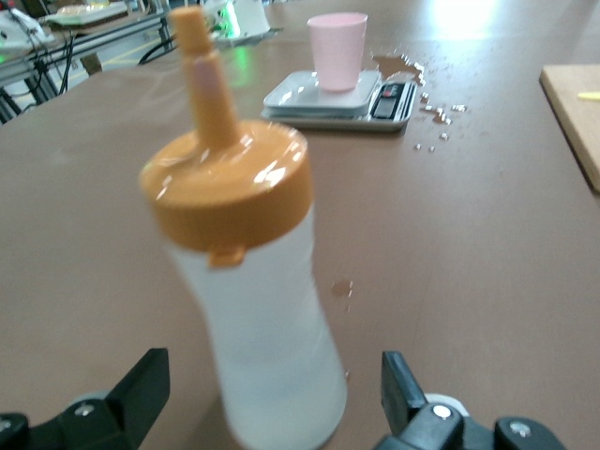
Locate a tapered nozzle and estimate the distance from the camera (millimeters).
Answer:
(202, 70), 79 millimeters

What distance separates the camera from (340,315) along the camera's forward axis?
25.5cm

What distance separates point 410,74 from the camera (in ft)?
2.085

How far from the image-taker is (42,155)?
525 mm

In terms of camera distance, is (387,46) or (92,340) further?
(387,46)

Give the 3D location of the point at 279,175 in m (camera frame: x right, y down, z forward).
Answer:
(-0.005, -0.012, 0.089)

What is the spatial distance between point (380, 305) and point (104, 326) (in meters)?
0.204

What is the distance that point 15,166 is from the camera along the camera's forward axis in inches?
19.84

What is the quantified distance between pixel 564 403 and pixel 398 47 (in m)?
0.761

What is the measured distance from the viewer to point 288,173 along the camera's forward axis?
9.1cm

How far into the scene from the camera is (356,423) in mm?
198

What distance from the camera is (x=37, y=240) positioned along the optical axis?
0.363 m

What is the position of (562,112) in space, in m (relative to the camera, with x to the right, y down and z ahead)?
(0.316, -0.139, 0.436)

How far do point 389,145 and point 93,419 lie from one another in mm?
406

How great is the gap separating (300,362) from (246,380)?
0.022m

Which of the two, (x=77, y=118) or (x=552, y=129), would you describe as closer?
(x=552, y=129)

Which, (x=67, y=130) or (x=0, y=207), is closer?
(x=0, y=207)

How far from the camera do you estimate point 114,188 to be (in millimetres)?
427
